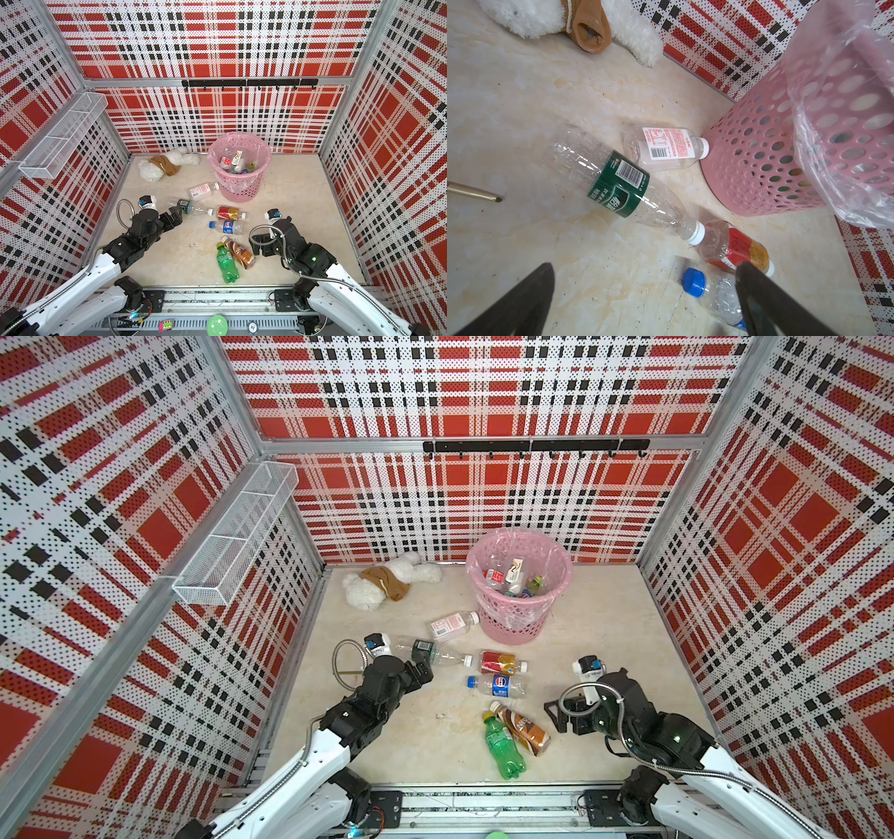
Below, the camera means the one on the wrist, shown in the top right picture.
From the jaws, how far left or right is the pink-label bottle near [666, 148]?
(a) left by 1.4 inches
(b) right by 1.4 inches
b
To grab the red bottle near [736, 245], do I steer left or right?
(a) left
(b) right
b
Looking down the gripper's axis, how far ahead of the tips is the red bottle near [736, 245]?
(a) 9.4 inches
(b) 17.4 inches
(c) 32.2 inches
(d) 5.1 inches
d
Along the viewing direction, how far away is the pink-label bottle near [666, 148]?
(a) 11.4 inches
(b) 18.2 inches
a
